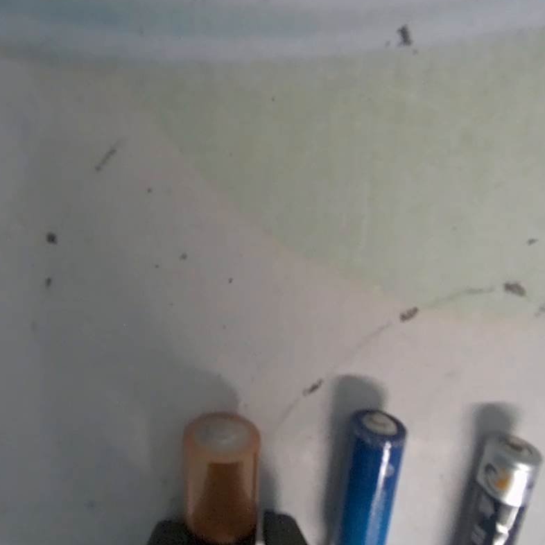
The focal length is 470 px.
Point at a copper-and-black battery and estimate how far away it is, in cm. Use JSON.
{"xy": [220, 483], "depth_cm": 8.2}
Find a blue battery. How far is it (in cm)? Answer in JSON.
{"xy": [365, 519], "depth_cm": 8.8}
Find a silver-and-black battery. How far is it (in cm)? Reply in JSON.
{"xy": [492, 533], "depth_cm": 9.4}
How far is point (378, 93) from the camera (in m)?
0.077
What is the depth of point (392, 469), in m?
0.085
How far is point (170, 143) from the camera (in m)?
0.076
